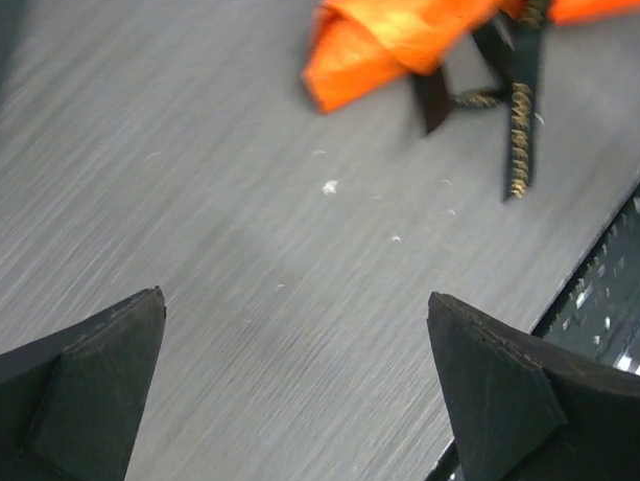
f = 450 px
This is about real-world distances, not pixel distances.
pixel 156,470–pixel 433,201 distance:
27.8 cm.
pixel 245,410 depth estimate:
31.4 cm.
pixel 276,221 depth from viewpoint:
33.1 cm.
